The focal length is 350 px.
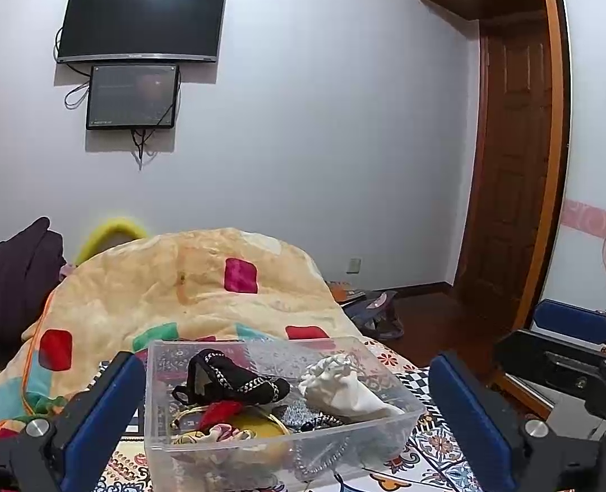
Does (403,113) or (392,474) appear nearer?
(392,474)

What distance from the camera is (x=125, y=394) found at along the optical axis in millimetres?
90

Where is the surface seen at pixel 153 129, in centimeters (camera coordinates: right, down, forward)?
(-66.5, -53.0, 138.6)

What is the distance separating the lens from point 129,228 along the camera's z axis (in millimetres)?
1436

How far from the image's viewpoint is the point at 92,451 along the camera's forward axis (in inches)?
2.54

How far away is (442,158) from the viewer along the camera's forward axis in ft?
6.983

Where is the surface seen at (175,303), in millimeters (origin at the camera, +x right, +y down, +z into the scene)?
(-282, 127, 717)

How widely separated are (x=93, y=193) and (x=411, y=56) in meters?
1.930

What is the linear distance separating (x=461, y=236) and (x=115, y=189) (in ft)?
7.280

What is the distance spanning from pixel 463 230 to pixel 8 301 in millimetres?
2537

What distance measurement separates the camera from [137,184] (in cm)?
142.7

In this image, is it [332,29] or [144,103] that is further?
[332,29]

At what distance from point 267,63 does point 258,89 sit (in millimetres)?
149

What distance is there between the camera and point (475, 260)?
2.199 m

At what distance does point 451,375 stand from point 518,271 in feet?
7.156

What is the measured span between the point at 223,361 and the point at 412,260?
2121mm

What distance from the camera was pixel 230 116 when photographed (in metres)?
1.516

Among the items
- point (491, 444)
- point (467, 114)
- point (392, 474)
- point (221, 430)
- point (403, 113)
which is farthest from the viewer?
point (467, 114)

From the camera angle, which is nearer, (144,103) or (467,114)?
(144,103)

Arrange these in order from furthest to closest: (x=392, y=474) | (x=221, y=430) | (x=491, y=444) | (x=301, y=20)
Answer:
(x=301, y=20), (x=392, y=474), (x=221, y=430), (x=491, y=444)

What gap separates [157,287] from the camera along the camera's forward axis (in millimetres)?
729

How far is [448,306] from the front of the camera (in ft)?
7.408

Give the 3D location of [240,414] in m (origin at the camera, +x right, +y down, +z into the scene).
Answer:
(-0.060, 0.165, 0.303)
